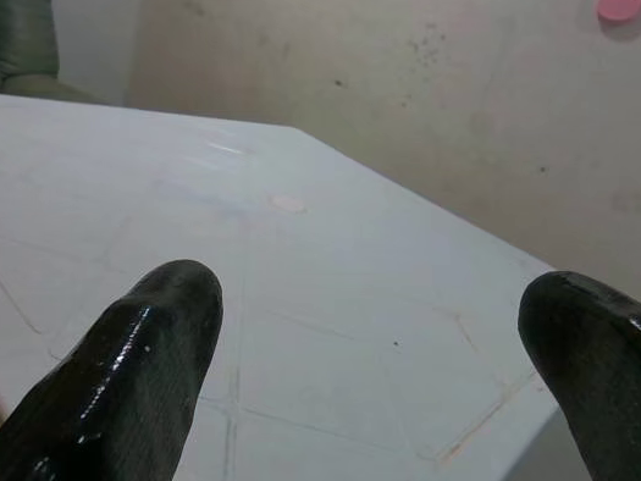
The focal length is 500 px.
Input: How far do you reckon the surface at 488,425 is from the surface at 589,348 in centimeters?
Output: I'd say 32.6 cm.
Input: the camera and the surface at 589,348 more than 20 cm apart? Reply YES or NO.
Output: NO
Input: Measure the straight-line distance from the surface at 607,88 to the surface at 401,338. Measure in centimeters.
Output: Approximately 72.7 cm.
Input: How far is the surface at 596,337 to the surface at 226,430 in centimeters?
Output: Best guess: 25.1 cm.
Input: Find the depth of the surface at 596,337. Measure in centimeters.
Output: I'd say 7.8 cm.
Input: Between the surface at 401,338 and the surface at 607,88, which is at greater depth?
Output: Probably the surface at 607,88.
